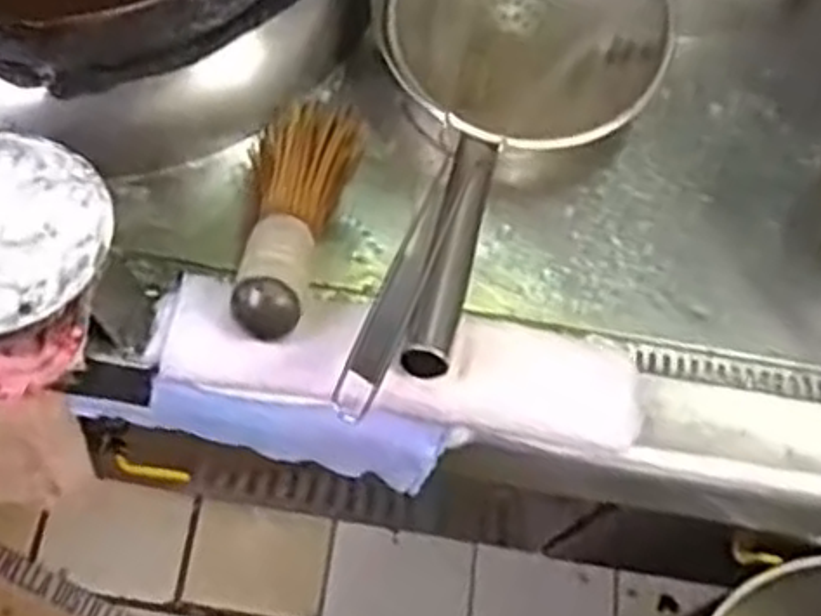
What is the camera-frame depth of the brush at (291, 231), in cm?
76.9
